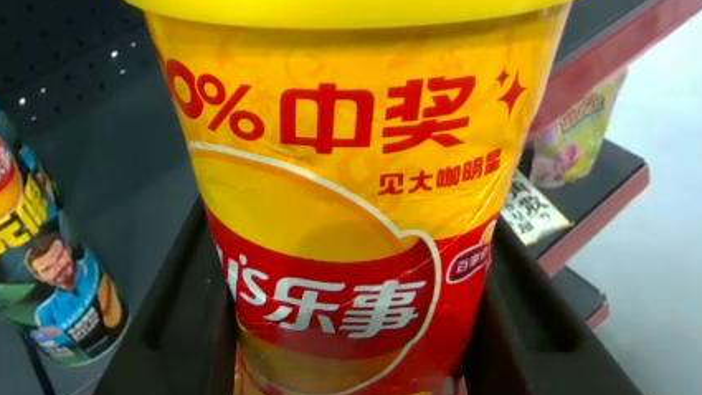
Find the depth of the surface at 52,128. 520 mm
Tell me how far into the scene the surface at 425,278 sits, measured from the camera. 81 mm
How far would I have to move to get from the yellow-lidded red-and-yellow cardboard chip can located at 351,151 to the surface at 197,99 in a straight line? 21 mm
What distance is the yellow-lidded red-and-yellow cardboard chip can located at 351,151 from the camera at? 68 mm
